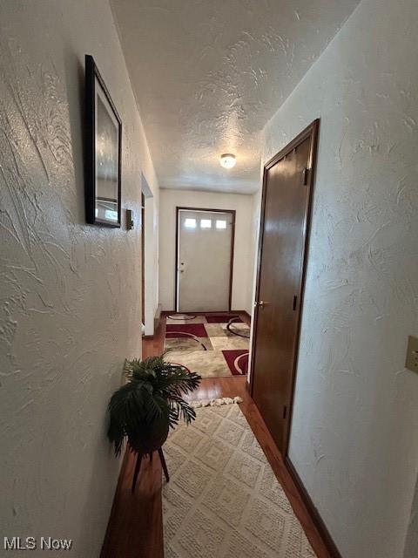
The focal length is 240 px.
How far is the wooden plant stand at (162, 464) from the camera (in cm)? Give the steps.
Edge pixels: (131, 484), (169, 473)
Real size ~ 21.4 cm
Size in pixels = sqrt((169 - 131)**2 + (484 - 473)**2) = 40 px
Depth = focal length * real size / size in pixels = 240 * 21.4 / 40 = 128.4 cm
